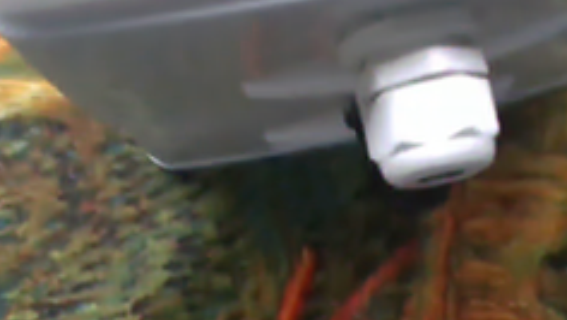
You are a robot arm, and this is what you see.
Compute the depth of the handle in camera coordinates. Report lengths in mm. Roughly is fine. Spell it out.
two hundred twenty-five millimetres
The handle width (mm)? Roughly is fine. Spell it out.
twenty-eight millimetres
